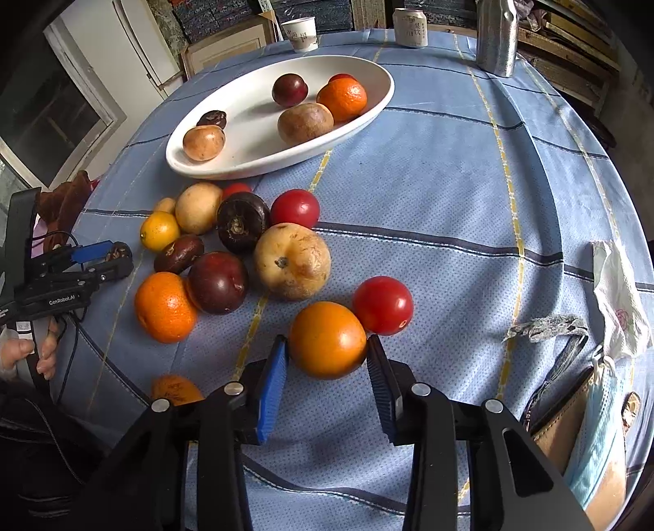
Weighing point 409,276 against point 462,449 for camera distance, the nearer is point 462,449.
The depth of point 173,284 is 0.134 m.
From point 173,284 to point 294,473 it is 0.127 m.
